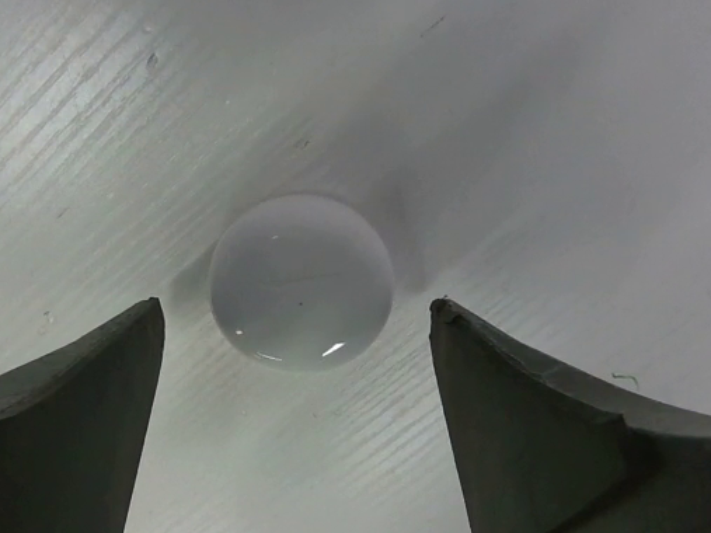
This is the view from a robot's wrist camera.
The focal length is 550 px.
the white case at [300, 281] depth (from camera): 6 inches
estimated width of the white case at [300, 281]: 2 inches
the table at [527, 79] distance from lens: 5 inches
